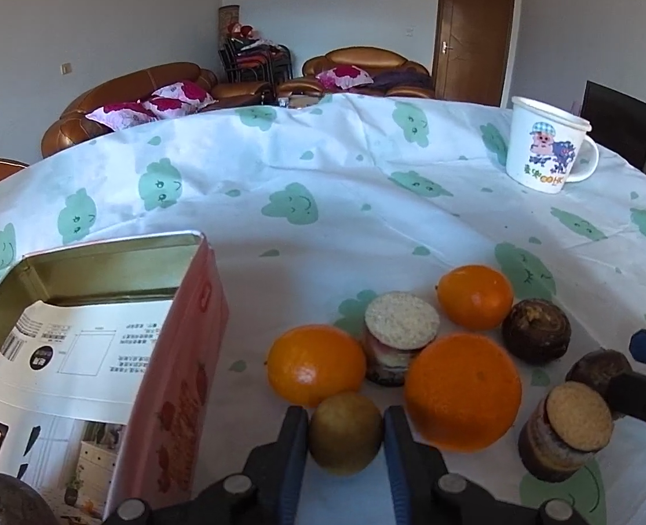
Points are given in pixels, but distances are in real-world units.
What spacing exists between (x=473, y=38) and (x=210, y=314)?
14.767 feet

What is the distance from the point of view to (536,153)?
1.069ft

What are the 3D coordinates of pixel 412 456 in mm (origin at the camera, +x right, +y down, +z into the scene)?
(23, 50, 80)

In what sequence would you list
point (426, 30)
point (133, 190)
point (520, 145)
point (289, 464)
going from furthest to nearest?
point (426, 30) > point (520, 145) > point (133, 190) > point (289, 464)

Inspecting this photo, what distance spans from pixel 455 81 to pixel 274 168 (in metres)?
4.229

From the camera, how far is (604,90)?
1.272m

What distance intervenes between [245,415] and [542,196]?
1.219ft

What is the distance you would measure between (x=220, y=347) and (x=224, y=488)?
0.340 feet

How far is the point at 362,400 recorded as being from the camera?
0.111 metres

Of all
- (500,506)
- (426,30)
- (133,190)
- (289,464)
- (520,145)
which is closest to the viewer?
(500,506)

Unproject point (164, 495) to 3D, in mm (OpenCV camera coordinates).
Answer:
(-54, 73, 89)

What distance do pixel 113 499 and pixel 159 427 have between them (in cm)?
3.3

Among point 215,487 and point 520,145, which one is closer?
point 215,487

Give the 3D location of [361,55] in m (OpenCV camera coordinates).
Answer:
(0.372, -2.289, 3.381)

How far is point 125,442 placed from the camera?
3.12 inches

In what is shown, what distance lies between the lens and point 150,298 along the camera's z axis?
0.196 meters

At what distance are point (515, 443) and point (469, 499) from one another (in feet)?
0.268

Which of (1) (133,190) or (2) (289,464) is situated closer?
(2) (289,464)

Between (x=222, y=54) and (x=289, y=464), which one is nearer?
(x=289, y=464)

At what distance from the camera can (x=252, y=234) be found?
254 mm

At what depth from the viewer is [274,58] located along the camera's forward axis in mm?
3577

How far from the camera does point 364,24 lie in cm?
346.6

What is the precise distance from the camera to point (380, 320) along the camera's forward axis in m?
0.144
